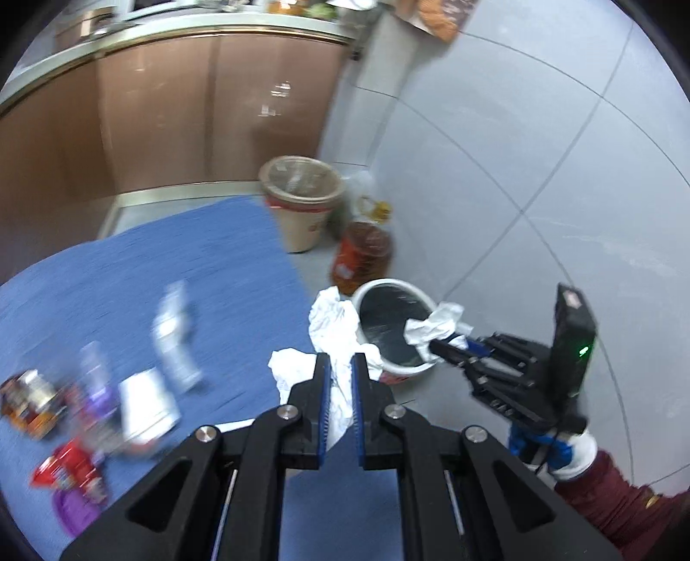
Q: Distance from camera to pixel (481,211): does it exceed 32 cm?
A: Yep
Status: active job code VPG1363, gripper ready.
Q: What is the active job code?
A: The active job code is VPG1363.
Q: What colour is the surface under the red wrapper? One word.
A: Blue
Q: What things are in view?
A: In view are crumpled white tissues, two bins, a large bottle, colourful wrappers, a blue-covered surface, brown cabinets and black grippers.
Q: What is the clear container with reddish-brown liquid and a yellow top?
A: It is a large plastic bottle.
